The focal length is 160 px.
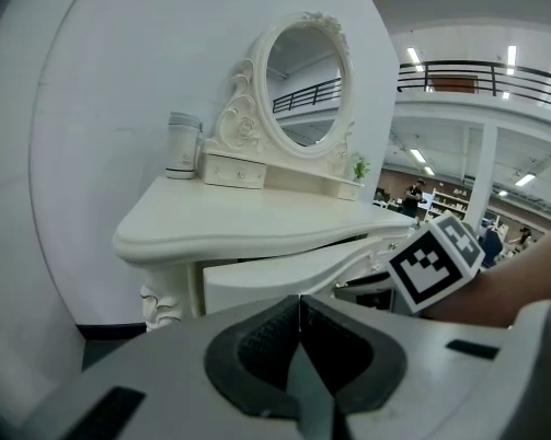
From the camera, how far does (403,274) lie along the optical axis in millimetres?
128

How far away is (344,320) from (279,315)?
0.110ft

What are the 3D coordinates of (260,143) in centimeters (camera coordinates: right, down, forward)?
(-6.0, -27.5, 56.3)

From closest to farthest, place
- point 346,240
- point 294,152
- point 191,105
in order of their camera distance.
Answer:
1. point 346,240
2. point 191,105
3. point 294,152

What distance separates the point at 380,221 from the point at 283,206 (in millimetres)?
295

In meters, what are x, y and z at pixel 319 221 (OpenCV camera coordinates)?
(0.081, 0.003, 0.297)

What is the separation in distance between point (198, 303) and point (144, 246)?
0.12 metres

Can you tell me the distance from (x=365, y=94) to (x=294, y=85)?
0.51 m

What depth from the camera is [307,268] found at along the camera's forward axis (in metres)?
0.21

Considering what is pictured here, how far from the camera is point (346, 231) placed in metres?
0.29

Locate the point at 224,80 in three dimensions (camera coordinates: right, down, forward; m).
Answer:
(-0.187, -0.466, 0.445)

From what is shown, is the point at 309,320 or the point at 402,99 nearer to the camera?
the point at 309,320

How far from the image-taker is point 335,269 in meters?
0.24

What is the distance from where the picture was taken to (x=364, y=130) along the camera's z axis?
82.7cm

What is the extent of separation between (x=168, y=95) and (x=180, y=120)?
0.480 ft

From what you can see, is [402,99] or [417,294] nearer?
[417,294]

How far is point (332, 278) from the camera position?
236mm

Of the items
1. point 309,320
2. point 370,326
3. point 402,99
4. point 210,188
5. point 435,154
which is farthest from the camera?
point 435,154

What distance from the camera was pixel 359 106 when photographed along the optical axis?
29.10 inches

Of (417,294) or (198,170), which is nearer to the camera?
(417,294)

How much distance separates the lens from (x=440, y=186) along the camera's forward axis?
15.136ft

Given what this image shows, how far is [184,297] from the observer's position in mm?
192

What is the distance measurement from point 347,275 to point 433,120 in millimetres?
3664
